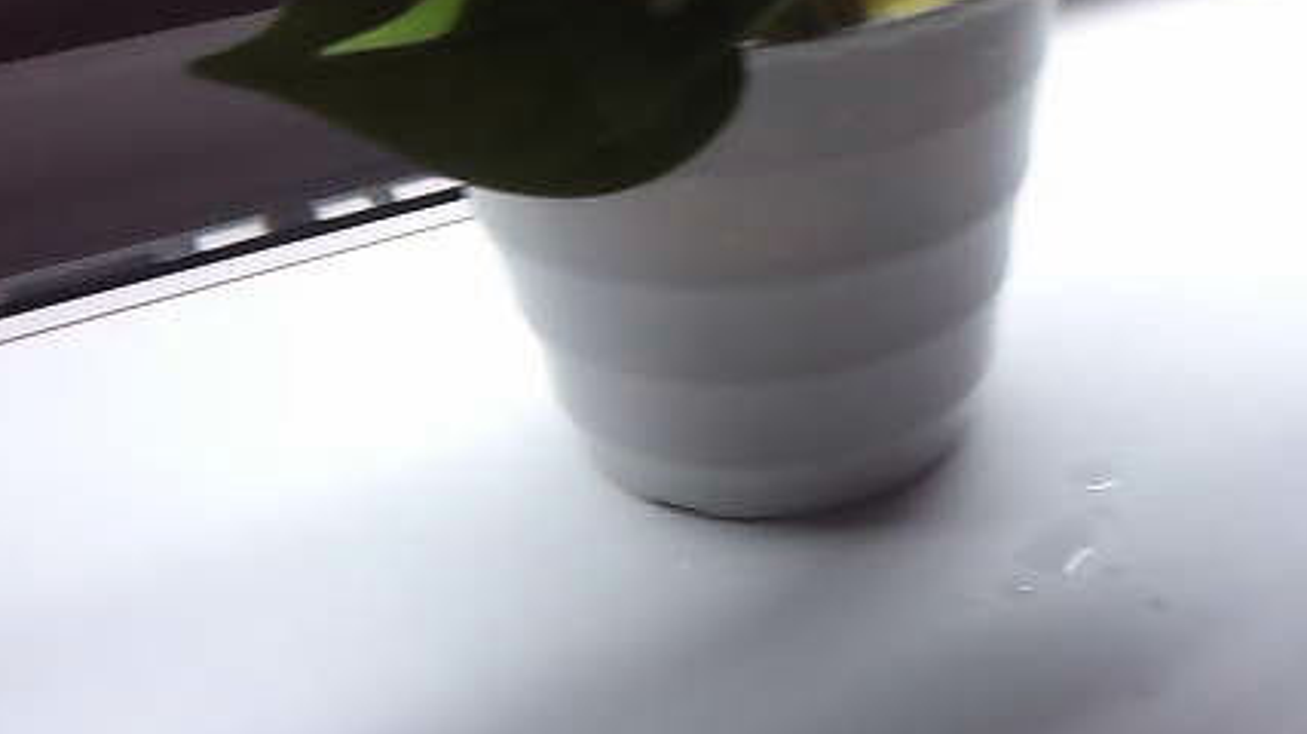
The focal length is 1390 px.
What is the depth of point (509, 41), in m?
0.199
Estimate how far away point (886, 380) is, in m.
0.323
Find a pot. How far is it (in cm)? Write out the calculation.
Location: (766, 322)
Endpoints: (554, 385), (1021, 179)
Apparent size = sqrt((1021 - 554)**2 + (385 - 179)**2) = 510 px
Physical size ~ 12.2 cm
Depth = focal length * physical size / apparent size = 1390 * 12.2 / 510 = 33.3 cm
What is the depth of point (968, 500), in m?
0.346
